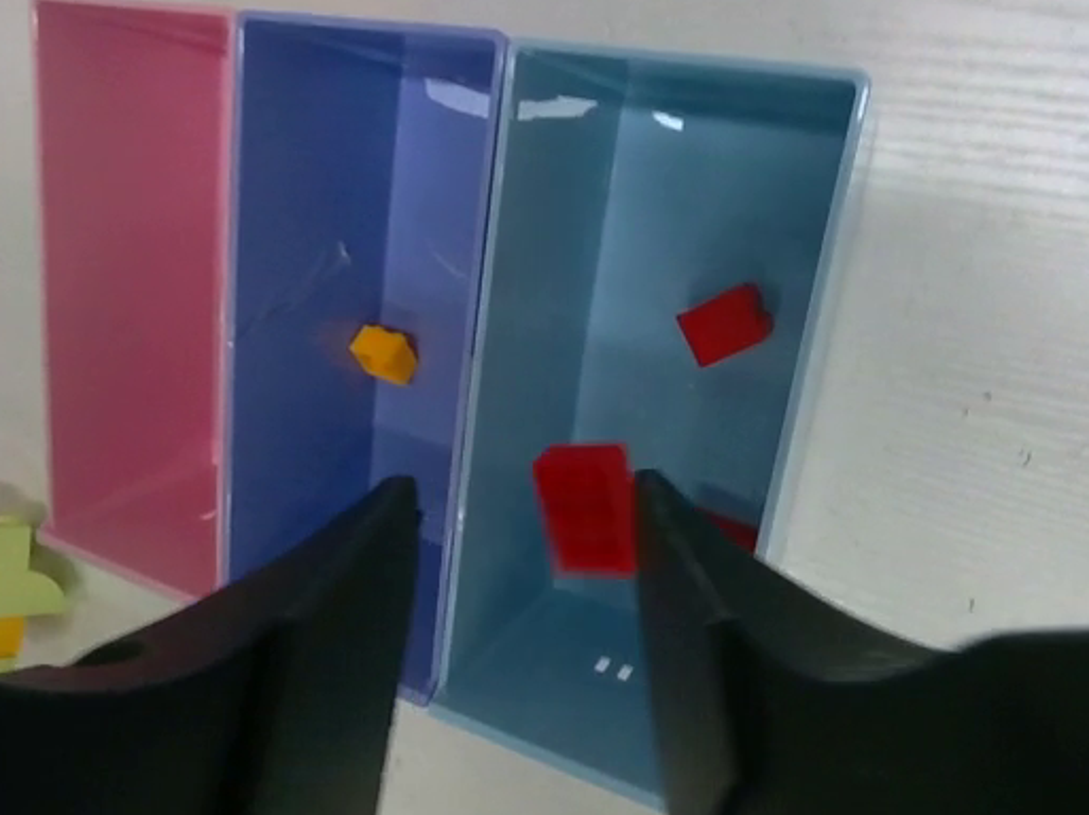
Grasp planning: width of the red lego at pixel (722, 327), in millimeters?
about 22 millimeters
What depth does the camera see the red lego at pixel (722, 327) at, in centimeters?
about 22.3 centimeters
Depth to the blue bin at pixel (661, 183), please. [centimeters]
about 23.7 centimeters
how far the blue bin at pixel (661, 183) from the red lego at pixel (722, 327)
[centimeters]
about 4.7 centimeters
